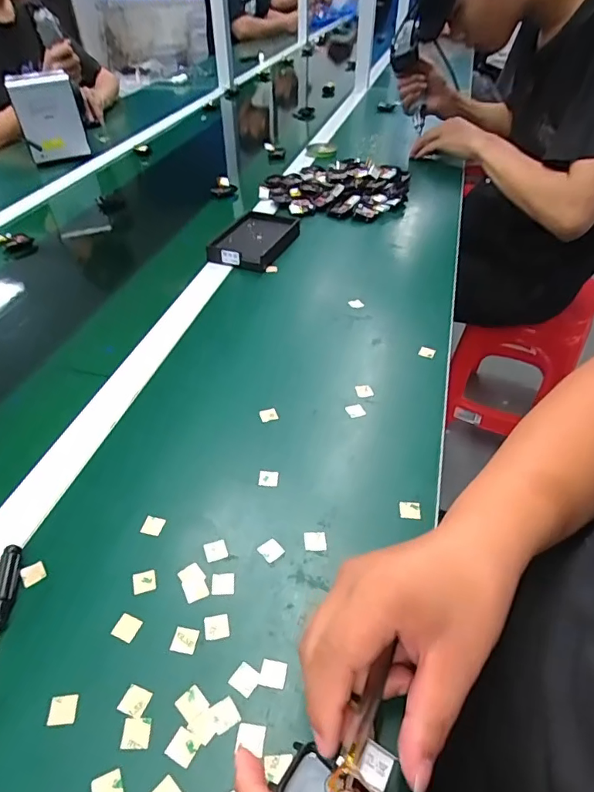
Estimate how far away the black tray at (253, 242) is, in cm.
69.5
